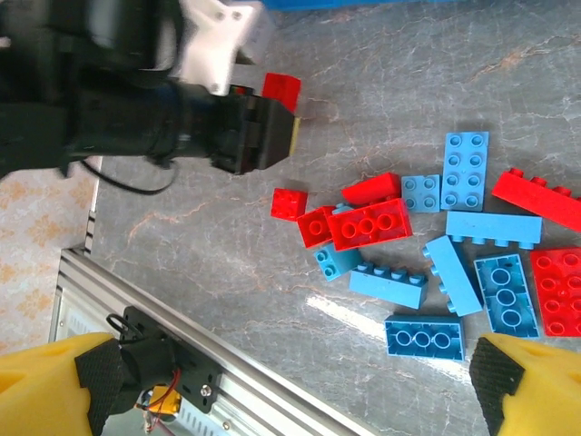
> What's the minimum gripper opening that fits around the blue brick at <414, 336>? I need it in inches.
Just about 1.4 in.
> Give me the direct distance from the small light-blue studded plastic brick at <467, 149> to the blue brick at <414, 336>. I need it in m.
Just about 0.165 m.
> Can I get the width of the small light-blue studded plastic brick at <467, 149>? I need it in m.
I'd put it at 0.030 m.
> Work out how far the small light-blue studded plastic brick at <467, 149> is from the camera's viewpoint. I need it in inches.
Maybe 11.2 in.
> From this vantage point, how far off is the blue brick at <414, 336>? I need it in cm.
Roughly 30.9 cm from the viewpoint.
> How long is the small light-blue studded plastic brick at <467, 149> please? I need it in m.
0.062 m or so.
